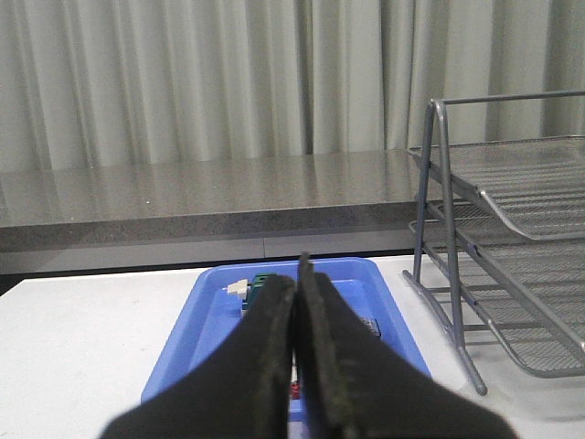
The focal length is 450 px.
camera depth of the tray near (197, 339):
53.9 cm
